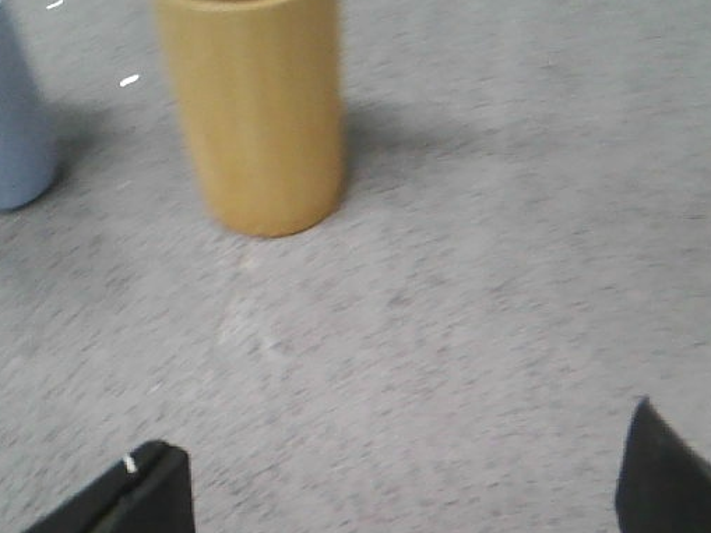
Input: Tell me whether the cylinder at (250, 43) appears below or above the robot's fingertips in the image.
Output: Above.
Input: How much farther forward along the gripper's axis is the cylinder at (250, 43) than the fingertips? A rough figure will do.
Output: 8 in.
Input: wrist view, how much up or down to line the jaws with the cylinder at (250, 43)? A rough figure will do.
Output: Up 3 in.
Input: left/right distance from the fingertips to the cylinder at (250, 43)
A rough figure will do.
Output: Left 2 in.
